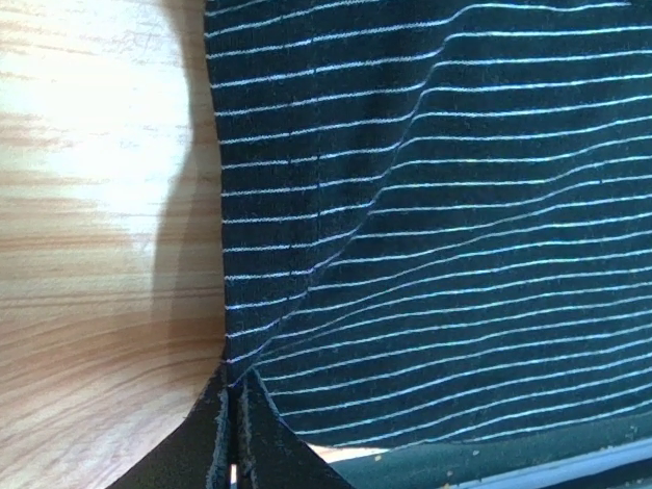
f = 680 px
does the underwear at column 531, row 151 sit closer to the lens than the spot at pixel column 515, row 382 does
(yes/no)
yes
